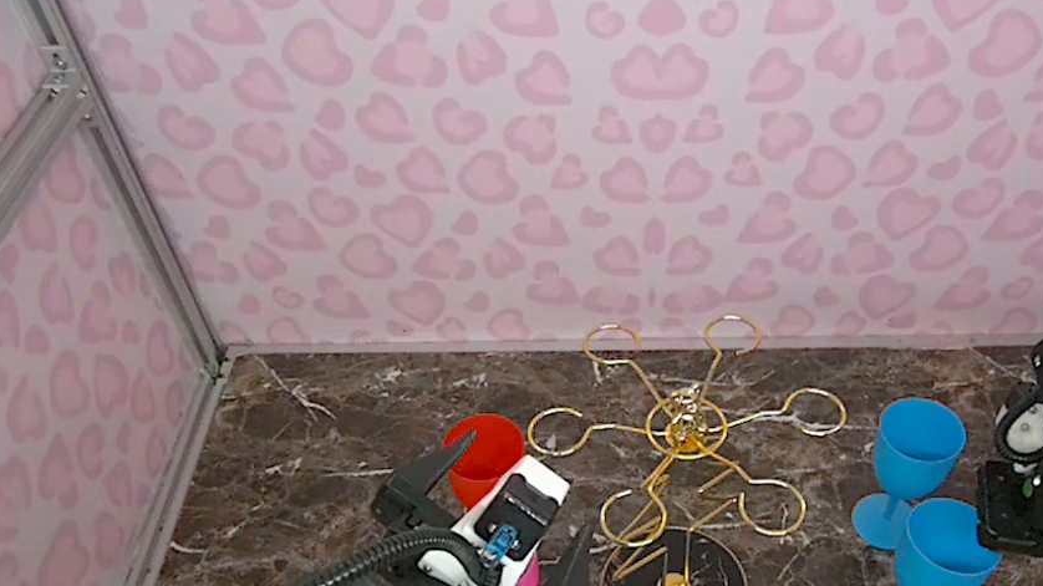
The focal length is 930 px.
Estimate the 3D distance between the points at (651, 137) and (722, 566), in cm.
48.1
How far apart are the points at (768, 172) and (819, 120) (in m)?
0.084
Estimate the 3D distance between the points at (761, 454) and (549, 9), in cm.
54.7
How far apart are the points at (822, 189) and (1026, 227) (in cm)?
26.1
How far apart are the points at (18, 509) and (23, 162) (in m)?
0.326
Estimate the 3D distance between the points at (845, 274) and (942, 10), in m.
0.337
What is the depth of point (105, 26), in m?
0.934
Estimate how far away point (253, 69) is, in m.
0.969
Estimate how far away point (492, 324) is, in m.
1.243
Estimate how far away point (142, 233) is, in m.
1.081
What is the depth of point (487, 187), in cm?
108.5
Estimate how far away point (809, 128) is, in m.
1.037
